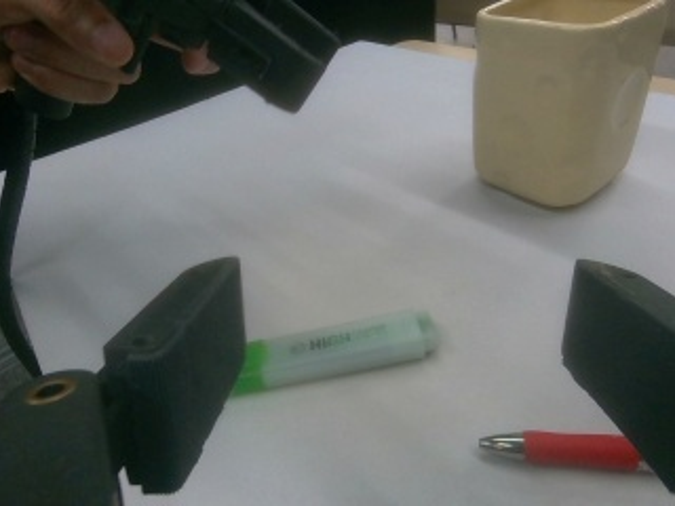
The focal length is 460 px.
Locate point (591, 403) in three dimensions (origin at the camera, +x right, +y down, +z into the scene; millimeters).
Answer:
(105, 62, 183)

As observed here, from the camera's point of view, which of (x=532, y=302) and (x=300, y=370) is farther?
(x=532, y=302)

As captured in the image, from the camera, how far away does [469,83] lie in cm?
47.7

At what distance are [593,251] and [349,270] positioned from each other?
14.0 centimetres

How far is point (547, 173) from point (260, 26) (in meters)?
0.188

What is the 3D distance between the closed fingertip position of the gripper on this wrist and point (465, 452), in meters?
0.103

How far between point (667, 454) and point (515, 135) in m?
0.234

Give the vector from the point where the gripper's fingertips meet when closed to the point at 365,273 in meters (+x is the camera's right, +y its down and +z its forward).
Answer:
(0.002, 0.005, 0.157)

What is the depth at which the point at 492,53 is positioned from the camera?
0.256 meters

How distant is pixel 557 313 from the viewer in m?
0.222

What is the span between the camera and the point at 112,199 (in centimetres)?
38.8

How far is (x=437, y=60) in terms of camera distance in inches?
21.49

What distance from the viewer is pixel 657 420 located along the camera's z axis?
0.237 ft

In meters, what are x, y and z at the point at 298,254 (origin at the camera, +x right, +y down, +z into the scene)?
(-0.024, 0.001, 0.293)

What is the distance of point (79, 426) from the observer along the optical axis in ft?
0.182

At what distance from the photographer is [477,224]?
28.7 centimetres

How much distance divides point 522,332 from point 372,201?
0.488 feet

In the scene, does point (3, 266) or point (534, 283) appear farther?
point (3, 266)

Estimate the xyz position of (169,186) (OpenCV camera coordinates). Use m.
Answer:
(-0.140, -0.056, 0.392)

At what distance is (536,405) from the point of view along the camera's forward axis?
186mm

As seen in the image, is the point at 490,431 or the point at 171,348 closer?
the point at 171,348

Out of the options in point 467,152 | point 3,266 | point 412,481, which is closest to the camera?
point 412,481

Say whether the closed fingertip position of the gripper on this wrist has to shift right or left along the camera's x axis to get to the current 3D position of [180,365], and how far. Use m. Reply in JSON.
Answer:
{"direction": "left", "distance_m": 0.039}

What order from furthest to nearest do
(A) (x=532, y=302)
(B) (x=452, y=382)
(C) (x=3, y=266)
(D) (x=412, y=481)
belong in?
(C) (x=3, y=266), (A) (x=532, y=302), (B) (x=452, y=382), (D) (x=412, y=481)

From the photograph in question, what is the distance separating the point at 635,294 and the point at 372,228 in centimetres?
22.5

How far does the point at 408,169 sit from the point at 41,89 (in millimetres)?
235

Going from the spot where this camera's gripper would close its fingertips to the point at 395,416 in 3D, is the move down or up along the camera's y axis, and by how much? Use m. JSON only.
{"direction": "down", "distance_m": 0.063}
